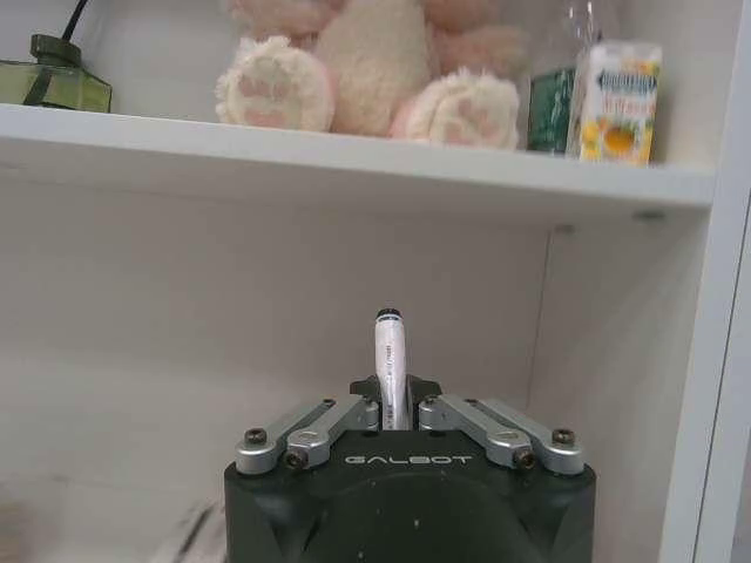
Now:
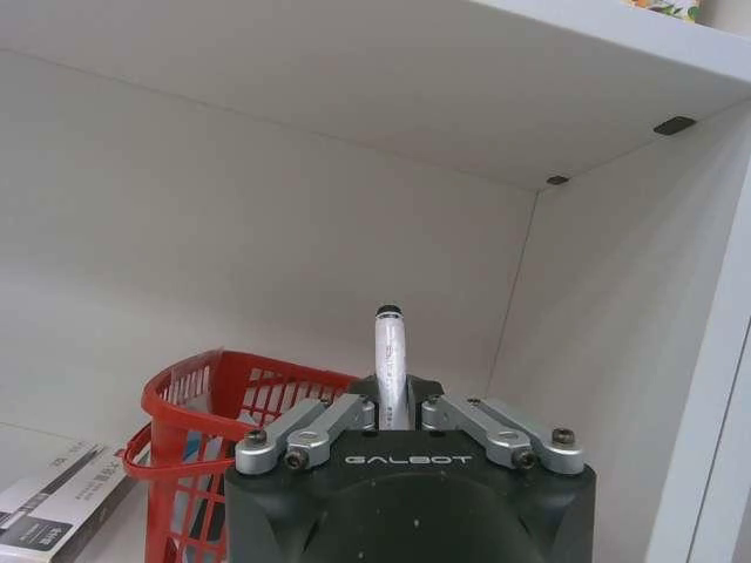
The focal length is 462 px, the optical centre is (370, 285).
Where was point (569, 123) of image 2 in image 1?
[560, 211]
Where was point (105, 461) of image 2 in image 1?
[217, 520]
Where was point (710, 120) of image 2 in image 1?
[675, 216]
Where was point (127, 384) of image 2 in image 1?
[220, 446]
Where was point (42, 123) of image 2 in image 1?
[118, 242]
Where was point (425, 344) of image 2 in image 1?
[466, 381]
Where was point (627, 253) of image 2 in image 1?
[624, 318]
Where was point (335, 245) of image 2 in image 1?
[374, 307]
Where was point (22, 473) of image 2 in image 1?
[156, 533]
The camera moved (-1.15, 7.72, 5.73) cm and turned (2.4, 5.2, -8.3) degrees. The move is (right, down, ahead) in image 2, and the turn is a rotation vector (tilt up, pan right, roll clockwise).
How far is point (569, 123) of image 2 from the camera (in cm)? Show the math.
Match in image 1: (560, 211)
Lens distortion: small
With the camera's turn undone = (560, 211) rotated by (-2.4, -5.2, 8.3) degrees = (519, 257)
Parallax in y = 257 - 123 = 134 px
Pixels from centre = 257 - 285 = -28 px
Depth = (focal length * move down - pixels from centre * move ahead) / parallax = (462 * 7.72 - (-28) * 5.73) / 134 = (3566.64 - (-160.44)) / 134 = 3727.08 / 134 = 27.8 cm
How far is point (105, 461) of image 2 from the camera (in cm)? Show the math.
Match in image 1: (217, 520)
Lens distortion: small
With the camera's turn undone = (217, 520) rotated by (-2.4, -5.2, 8.3) degrees = (129, 525)
Parallax in y = 525 - 461 = 64 px
Pixels from centre = 525 - 285 = 240 px
Depth = (focal length * move down - pixels from centre * move ahead) / parallax = (462 * 7.72 - 240 * 5.73) / 64 = (3566.64 - 1375.2) / 64 = 2191.44 / 64 = 34.2 cm
